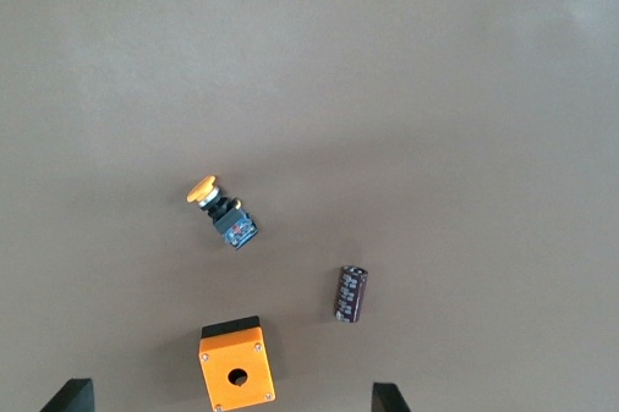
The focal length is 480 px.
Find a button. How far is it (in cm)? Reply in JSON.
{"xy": [224, 210], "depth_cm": 51.7}
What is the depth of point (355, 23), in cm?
50.0
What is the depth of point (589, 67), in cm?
53.3
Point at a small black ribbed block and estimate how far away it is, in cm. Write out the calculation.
Pixel: (351, 294)
Endpoints: (345, 322), (354, 267)
Size in pixels = √((354 − 345)² + (322 − 267)²) = 56 px
True size ≈ 6.7 cm
Distance = focal length × true size / size in pixels = 480 × 6.7 / 56 = 57.4 cm
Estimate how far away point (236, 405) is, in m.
0.53
